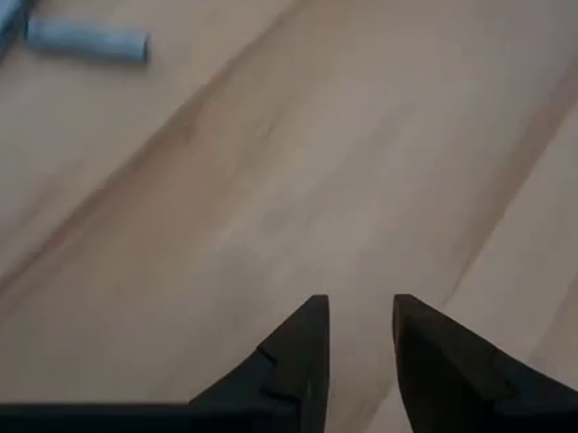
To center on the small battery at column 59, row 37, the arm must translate left.
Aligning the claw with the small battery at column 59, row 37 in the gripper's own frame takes 4.4 inches left and 2.9 inches up.
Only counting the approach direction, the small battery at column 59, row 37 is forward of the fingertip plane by 3.3 inches.
